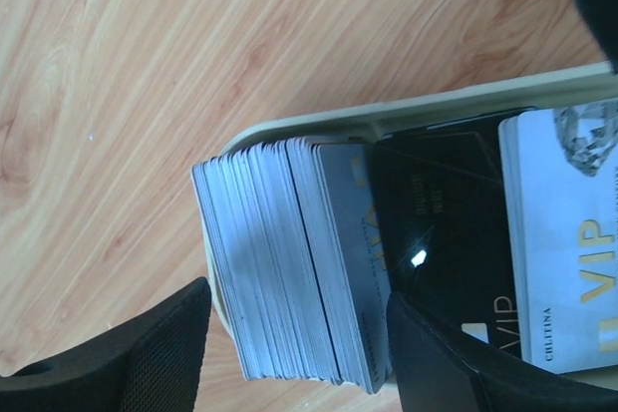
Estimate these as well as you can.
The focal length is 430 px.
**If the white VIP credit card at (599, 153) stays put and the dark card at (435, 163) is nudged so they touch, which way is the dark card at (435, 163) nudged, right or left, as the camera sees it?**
right

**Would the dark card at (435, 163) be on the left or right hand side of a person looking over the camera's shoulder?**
right

